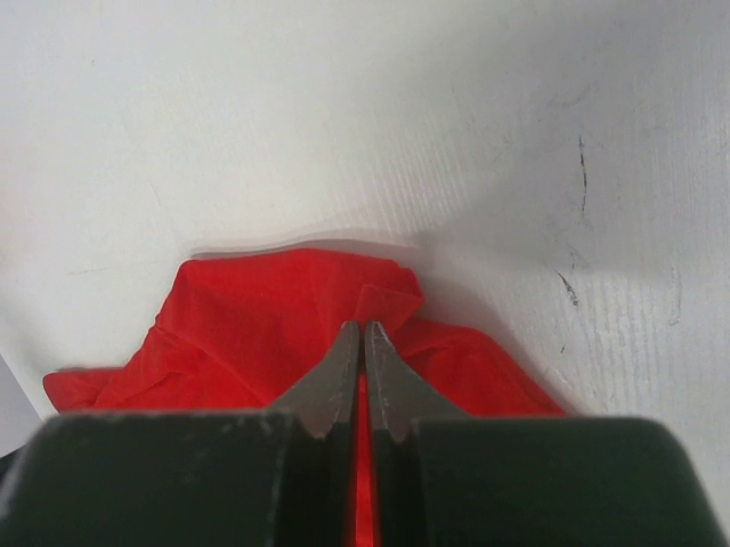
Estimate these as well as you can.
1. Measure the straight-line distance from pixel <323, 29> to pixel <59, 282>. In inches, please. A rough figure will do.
Approximately 15 in.
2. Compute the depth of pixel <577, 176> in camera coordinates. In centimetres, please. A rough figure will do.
It's 13 cm away.
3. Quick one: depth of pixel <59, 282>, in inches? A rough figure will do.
About 16 in from the camera.
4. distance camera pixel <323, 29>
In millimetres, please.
160 mm, roughly.
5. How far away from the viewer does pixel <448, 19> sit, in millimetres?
Approximately 136 mm.
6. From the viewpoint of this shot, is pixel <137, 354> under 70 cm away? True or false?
true
